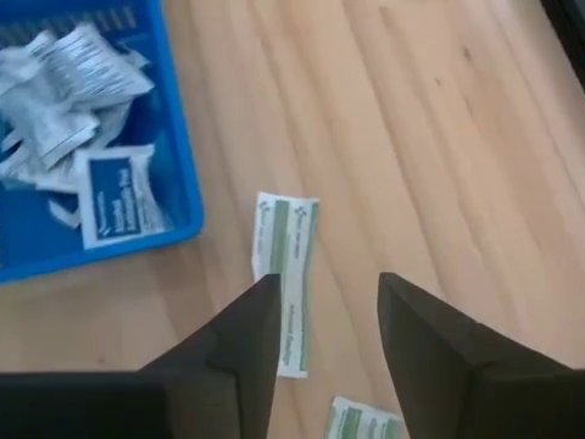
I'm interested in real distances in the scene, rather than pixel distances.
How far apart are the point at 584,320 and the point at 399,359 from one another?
0.180m

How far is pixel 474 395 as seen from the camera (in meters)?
0.060

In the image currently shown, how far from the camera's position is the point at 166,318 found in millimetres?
193

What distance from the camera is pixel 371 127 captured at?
0.229 m

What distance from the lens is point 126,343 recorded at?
189mm

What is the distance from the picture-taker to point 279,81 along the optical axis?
9.05 inches

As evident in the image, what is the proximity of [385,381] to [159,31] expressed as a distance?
19.1 centimetres

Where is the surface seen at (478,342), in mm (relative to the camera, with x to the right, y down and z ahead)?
(32, 21, 67)

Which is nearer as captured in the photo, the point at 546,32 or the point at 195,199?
the point at 195,199

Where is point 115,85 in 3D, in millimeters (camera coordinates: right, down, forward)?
(-87, -66, 196)

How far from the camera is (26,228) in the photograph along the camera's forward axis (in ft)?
0.641

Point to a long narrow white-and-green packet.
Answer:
(287, 278)

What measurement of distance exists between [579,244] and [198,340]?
0.773 ft

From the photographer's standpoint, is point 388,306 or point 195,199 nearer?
point 388,306

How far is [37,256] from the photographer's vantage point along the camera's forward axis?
0.192 m

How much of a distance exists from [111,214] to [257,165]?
78 mm

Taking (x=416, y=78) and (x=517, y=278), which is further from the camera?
(x=416, y=78)

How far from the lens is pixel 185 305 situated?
19.5 centimetres
